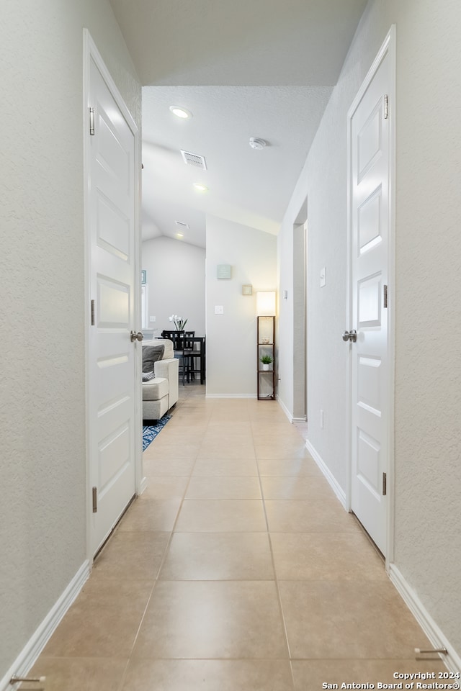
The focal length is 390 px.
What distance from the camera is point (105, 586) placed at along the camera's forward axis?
4.58 feet

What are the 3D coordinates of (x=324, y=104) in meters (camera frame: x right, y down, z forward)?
(0.62, -1.59, 2.58)

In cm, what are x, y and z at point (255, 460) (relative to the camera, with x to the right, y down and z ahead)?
(18, 84, 285)

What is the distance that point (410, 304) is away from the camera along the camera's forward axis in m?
1.29

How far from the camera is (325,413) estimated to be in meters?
2.57

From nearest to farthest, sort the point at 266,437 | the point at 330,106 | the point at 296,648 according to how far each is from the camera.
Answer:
the point at 296,648 → the point at 330,106 → the point at 266,437

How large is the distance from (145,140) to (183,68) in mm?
1755

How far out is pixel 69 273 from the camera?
1.32 m

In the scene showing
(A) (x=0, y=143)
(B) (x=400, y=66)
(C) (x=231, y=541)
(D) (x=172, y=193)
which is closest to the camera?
(A) (x=0, y=143)

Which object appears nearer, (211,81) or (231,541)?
(231,541)

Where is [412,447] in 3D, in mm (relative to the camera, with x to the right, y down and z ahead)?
(601, 337, 1293)

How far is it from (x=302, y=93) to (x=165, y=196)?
3447mm

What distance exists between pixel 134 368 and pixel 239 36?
5.75 feet

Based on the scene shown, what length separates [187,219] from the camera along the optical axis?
21.9ft

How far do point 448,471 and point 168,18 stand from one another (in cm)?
219

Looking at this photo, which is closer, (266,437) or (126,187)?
(126,187)

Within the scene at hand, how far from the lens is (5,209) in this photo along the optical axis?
3.10 ft

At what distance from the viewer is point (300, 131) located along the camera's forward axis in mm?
2947

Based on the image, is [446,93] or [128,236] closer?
[446,93]

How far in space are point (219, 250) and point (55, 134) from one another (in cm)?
477

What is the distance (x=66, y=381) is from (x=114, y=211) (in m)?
0.90

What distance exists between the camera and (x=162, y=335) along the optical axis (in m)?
7.66

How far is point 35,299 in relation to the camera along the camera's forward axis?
3.60 feet
